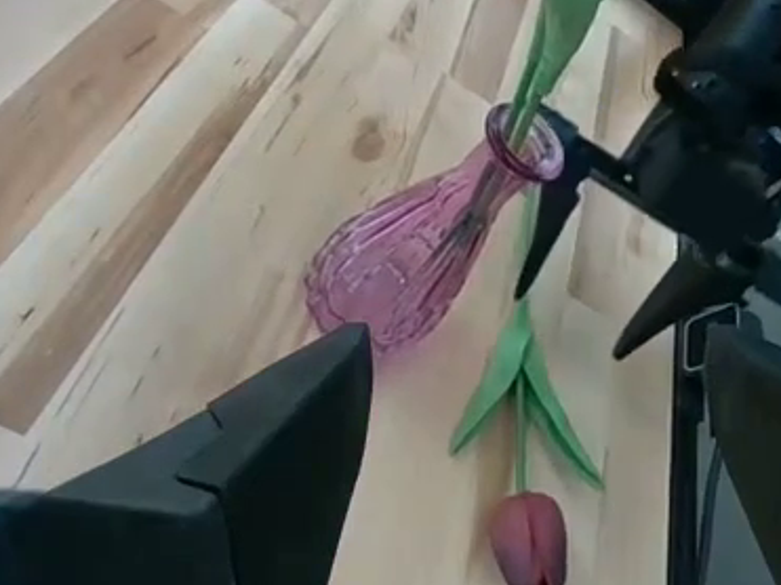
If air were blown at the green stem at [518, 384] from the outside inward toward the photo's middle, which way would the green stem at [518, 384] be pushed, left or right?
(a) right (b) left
b
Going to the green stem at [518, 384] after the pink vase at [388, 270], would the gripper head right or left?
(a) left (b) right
b
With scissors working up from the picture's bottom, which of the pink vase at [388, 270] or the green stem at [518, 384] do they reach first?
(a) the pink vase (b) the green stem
b
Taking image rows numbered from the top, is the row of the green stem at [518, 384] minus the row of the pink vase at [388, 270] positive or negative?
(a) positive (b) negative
a
